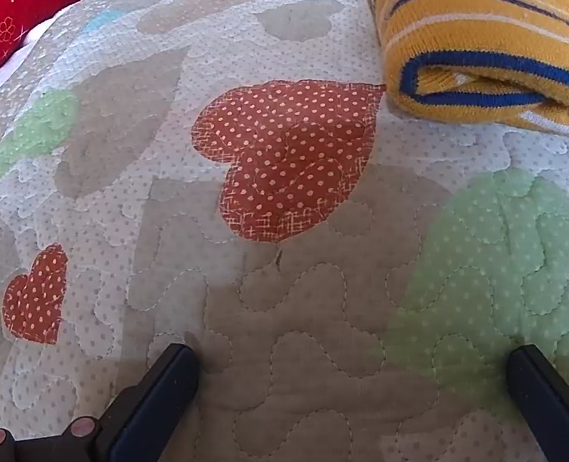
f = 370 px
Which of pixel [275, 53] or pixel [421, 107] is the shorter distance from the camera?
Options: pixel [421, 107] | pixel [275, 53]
pixel [421, 107]
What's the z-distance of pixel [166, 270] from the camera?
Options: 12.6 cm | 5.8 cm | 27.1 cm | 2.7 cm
12.6 cm
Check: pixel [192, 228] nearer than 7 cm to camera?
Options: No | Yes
No
